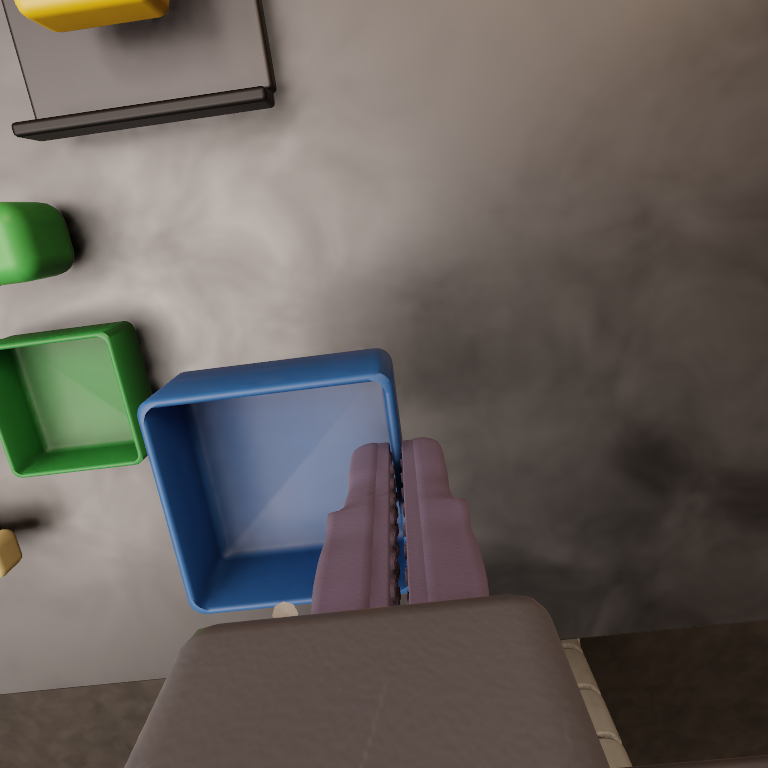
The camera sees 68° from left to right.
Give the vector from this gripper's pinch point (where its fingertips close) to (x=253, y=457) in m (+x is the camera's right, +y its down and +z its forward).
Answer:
(-0.047, 0.000, 0.020)

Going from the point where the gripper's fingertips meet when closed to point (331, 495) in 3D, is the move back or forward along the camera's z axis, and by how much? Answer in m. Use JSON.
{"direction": "forward", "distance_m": 0.024}

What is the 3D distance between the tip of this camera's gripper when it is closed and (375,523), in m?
0.045

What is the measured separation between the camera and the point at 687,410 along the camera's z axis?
31.0 cm

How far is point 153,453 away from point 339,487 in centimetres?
6.1

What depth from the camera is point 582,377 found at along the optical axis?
1.002 ft

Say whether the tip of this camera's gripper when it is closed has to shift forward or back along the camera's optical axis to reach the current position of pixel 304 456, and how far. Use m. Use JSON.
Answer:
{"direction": "forward", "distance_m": 0.019}

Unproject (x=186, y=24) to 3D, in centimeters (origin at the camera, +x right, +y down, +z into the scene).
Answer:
(-8.5, -15.5, 24.5)

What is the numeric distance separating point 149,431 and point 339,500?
0.066 metres

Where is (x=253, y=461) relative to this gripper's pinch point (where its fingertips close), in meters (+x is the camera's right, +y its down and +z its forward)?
(-0.047, 0.001, 0.020)

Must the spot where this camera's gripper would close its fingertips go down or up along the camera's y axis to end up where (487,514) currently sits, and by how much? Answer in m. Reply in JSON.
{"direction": "down", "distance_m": 0.052}

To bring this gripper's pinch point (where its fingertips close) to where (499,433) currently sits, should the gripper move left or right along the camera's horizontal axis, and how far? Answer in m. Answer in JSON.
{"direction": "right", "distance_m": 0.060}

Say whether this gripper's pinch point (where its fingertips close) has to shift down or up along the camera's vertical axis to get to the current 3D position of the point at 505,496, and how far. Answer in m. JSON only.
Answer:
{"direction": "down", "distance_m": 0.041}

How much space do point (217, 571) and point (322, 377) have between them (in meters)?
0.084

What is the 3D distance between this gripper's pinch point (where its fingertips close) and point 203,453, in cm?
6.6

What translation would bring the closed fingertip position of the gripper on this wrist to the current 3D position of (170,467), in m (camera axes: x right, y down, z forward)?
(-0.067, 0.000, -0.001)

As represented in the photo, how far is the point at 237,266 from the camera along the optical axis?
0.289 meters

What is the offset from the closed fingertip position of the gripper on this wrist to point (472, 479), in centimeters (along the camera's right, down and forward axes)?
(4.6, 3.0, 15.7)

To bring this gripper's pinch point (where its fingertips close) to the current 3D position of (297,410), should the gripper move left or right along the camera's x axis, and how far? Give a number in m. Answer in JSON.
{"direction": "left", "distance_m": 0.032}

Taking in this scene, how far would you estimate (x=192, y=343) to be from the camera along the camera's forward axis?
302 mm
